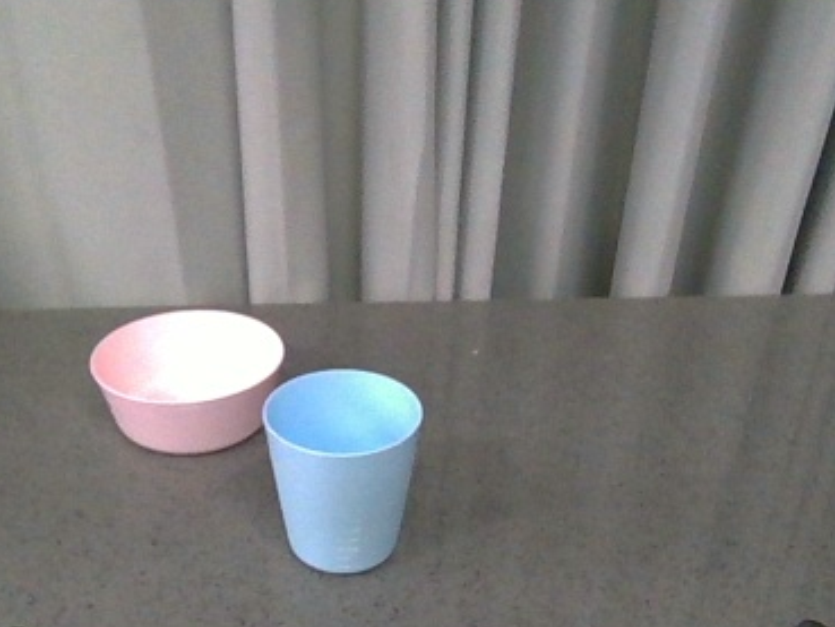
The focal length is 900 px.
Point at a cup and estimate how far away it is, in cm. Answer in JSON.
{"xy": [345, 426], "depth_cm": 47.4}
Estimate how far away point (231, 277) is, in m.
0.727
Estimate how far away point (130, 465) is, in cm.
53.7
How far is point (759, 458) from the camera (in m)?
0.541
